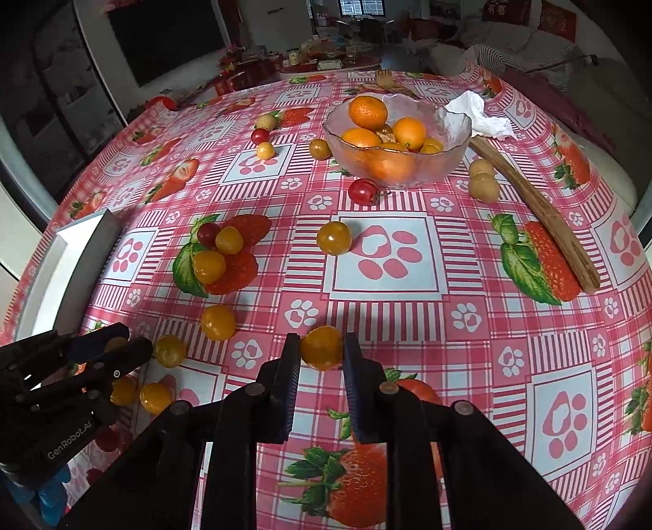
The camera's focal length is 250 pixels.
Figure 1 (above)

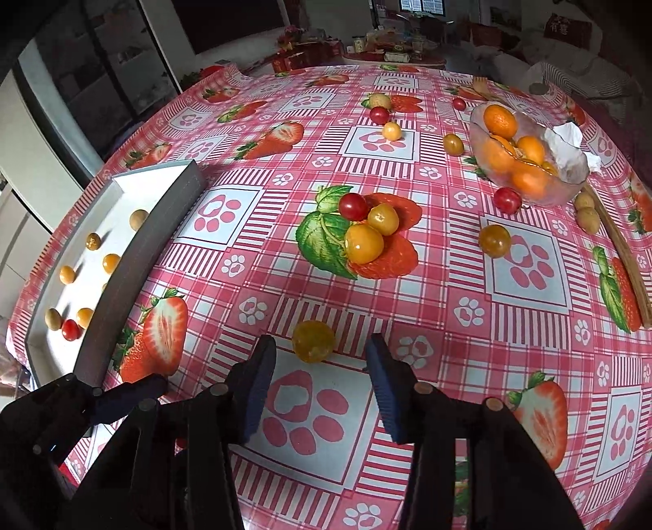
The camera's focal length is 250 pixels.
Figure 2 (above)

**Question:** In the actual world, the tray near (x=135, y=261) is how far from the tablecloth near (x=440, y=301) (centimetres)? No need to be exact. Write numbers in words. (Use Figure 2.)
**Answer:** twenty-three centimetres

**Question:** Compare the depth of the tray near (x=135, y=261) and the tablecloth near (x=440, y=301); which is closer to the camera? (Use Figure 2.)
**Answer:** the tablecloth

